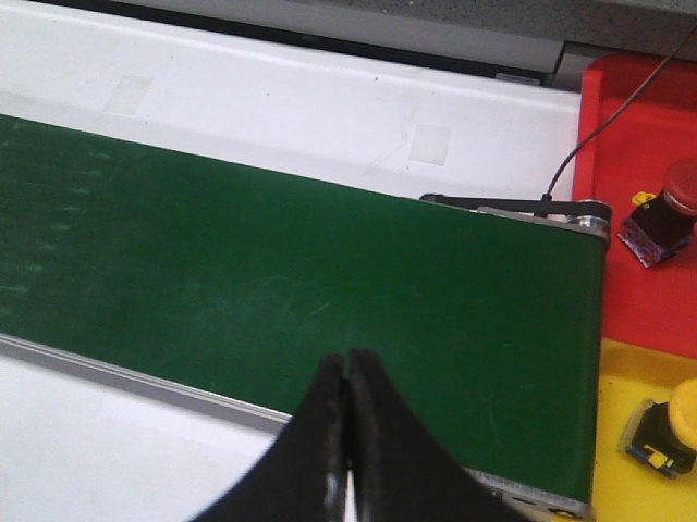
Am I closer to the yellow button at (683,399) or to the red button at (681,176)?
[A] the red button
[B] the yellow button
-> B
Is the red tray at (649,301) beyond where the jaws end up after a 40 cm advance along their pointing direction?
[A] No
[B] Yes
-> A
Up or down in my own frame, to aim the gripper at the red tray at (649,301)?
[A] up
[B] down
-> B
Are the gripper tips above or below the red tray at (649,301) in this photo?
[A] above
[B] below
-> B
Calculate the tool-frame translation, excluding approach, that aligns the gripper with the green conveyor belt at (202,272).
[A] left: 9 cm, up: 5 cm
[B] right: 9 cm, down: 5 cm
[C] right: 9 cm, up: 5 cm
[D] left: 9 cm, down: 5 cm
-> D
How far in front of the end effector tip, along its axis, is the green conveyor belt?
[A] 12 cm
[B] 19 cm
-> B
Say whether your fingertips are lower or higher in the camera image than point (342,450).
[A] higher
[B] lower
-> A
